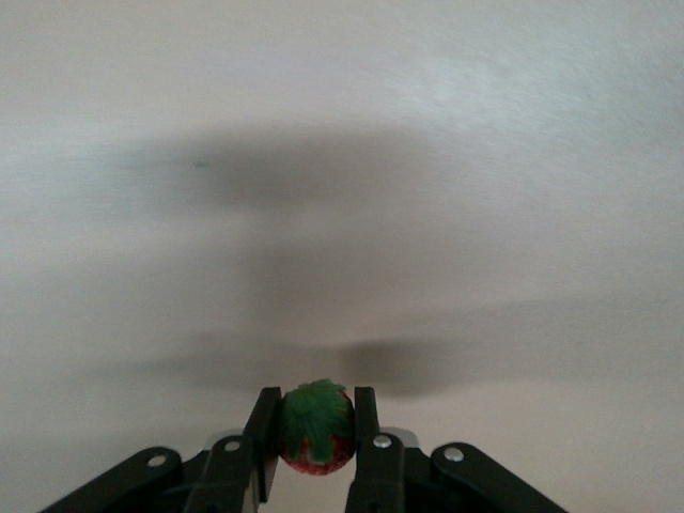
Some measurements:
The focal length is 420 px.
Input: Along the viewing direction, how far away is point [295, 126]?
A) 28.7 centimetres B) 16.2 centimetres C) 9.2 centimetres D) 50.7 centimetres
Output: B) 16.2 centimetres
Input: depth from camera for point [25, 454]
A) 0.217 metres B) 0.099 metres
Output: A) 0.217 metres
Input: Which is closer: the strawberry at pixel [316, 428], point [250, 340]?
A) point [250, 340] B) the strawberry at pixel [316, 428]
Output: B) the strawberry at pixel [316, 428]
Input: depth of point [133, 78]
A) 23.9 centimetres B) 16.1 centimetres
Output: B) 16.1 centimetres
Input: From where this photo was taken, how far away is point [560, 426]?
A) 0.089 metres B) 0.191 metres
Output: B) 0.191 metres
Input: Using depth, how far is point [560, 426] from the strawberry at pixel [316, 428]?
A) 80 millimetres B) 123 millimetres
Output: B) 123 millimetres
